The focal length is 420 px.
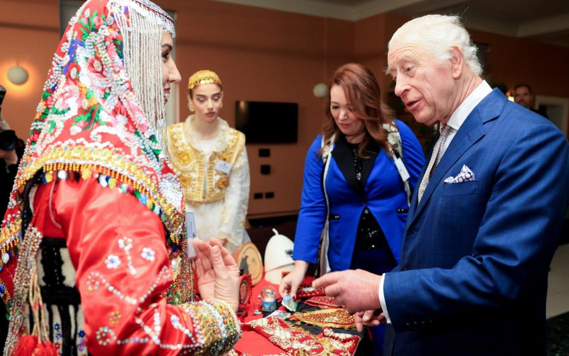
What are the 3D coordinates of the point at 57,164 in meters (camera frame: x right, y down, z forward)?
(-0.47, -0.03, 0.86)

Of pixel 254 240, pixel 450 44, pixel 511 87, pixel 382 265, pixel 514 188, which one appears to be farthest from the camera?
pixel 511 87

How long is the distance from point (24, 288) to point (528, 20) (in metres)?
8.92

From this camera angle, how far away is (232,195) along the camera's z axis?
317 centimetres

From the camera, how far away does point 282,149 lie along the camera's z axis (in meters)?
6.57

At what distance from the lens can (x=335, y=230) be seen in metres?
2.13

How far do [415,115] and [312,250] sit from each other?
95 cm

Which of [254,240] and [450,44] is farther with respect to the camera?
[254,240]

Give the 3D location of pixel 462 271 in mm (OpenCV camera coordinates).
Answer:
(434, 227, 1023)

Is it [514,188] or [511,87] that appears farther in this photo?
[511,87]

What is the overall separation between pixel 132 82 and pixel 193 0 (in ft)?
17.0

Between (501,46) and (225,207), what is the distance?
685 cm

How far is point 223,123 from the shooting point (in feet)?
10.9

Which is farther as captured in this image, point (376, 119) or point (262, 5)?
point (262, 5)

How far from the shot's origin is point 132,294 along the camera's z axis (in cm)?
77

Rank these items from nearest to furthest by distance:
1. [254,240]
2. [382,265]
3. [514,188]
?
[514,188] → [382,265] → [254,240]

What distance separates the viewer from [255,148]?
6.34m

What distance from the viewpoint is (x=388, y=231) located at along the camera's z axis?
2035 millimetres

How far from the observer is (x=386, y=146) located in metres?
2.12

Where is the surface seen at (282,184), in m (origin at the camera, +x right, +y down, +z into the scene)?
(-0.04, 0.10, 6.59)

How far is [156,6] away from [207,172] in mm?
2025

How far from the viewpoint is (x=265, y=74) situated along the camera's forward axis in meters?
6.34

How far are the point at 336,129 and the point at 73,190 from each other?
5.35 ft
